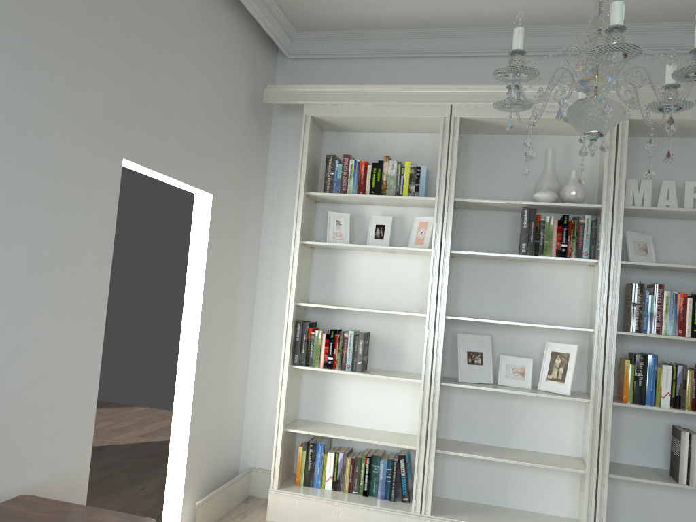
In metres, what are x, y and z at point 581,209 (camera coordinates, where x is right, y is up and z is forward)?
(1.43, 0.31, 3.70)

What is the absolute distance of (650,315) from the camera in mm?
3481

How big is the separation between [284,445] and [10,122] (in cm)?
264

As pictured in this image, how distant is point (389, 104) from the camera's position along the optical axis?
12.6 ft

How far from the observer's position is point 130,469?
15.2ft

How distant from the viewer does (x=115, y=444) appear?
208 inches

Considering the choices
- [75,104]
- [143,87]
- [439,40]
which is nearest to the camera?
[75,104]

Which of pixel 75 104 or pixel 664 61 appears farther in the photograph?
pixel 664 61

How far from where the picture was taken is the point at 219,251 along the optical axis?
12.3 feet

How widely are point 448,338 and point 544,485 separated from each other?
43.0 inches

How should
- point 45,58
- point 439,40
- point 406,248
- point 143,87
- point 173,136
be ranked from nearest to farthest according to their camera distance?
point 45,58, point 143,87, point 173,136, point 406,248, point 439,40

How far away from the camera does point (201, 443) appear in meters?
3.69

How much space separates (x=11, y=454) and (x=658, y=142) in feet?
12.7

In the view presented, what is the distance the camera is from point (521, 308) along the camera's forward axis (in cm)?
393

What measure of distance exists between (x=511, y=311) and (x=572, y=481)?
1119 mm

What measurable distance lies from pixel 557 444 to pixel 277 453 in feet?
5.83

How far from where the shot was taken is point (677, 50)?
3815mm

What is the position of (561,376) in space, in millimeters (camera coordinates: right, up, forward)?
(1290, -699, 3637)

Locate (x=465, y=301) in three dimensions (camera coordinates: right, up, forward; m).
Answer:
(0.79, -0.27, 4.02)

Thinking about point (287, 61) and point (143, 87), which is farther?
point (287, 61)

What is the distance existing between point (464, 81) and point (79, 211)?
2.72m

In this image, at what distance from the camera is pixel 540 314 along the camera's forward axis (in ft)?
12.8
